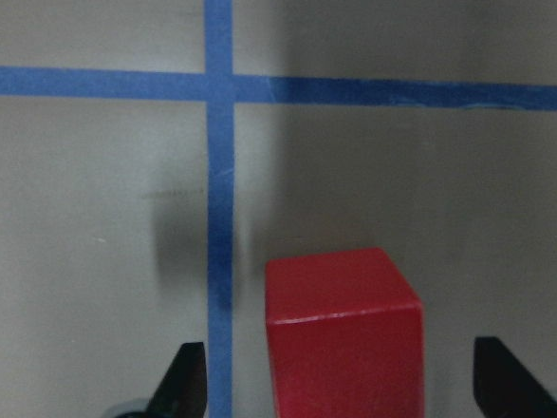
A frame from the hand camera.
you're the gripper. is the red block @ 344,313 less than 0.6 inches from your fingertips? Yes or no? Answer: no
